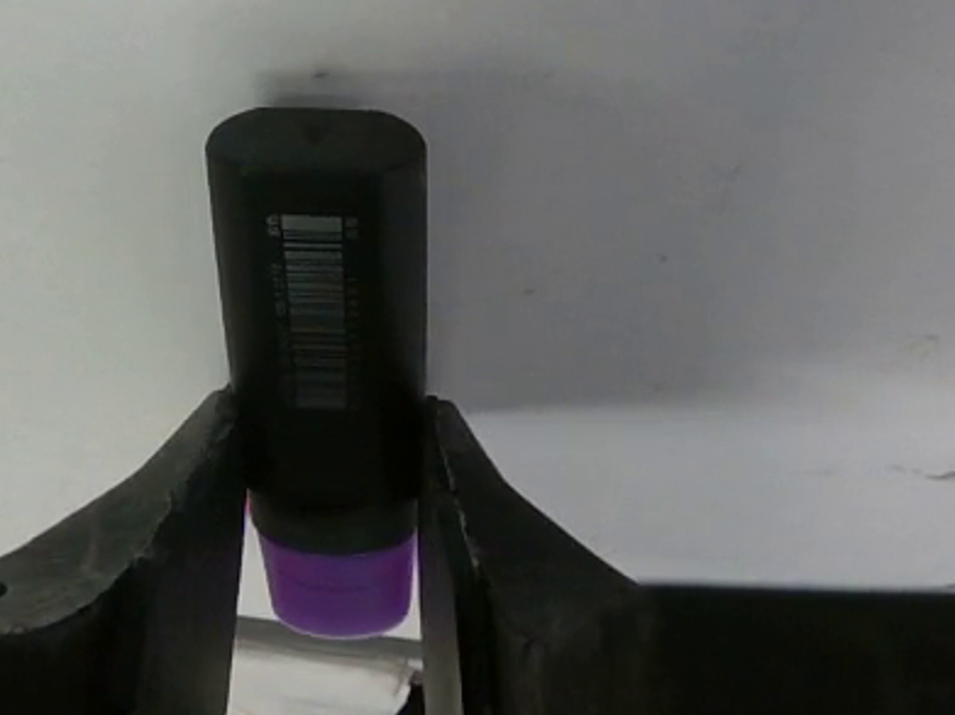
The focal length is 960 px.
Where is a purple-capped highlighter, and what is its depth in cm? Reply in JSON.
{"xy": [313, 186], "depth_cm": 10.3}
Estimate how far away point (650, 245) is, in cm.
12.8
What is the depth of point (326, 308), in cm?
11.3
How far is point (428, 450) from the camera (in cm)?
12.0
